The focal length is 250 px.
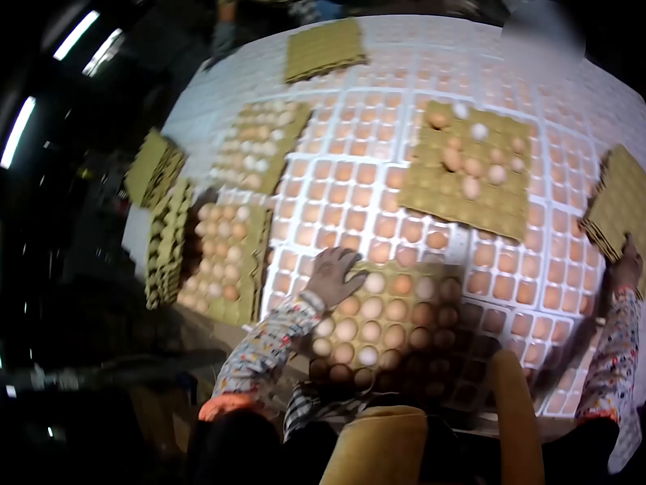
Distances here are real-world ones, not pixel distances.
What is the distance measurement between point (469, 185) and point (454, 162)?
60 millimetres

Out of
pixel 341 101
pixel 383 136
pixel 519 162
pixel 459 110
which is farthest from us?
pixel 341 101

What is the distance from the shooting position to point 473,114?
434mm

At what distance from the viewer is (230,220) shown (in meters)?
0.578

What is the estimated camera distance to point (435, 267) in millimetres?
437

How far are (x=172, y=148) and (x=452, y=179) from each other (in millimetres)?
956

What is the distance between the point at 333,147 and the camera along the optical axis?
0.601 meters

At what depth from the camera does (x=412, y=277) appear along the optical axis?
1.435ft

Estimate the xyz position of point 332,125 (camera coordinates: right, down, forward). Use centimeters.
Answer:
(2.0, -31.7, 61.8)

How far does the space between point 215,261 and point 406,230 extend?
0.449 meters

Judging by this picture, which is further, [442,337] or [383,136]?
[383,136]

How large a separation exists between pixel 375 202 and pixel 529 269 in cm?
38.6

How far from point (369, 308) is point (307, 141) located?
1.524ft

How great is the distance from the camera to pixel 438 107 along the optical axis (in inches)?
18.60

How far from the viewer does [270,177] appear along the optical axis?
62.7 cm

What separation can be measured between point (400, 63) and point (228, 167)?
0.606 metres

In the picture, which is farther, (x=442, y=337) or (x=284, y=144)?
(x=284, y=144)

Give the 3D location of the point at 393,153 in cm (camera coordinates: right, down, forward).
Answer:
(16.1, -21.1, 53.9)

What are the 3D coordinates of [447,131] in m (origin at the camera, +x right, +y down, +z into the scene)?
(0.269, -0.247, 0.457)

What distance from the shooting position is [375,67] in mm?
605

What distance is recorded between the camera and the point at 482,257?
18.50 inches

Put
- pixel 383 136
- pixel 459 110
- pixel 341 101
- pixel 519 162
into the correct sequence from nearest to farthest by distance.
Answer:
1. pixel 519 162
2. pixel 459 110
3. pixel 383 136
4. pixel 341 101
